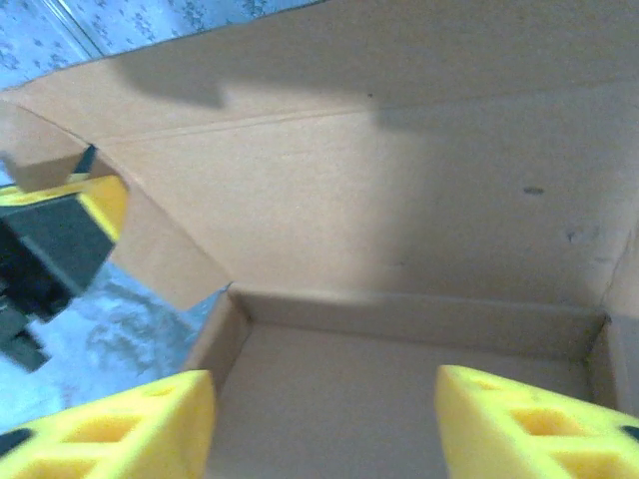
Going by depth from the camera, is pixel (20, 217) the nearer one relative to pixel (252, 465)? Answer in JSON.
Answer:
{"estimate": true}
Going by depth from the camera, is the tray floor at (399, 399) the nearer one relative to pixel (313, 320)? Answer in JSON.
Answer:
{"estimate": true}
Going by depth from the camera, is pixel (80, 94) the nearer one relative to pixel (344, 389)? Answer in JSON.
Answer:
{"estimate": true}
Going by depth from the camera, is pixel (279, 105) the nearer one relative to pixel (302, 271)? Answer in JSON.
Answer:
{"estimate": true}
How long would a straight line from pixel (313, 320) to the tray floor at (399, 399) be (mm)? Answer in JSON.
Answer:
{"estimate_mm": 95}
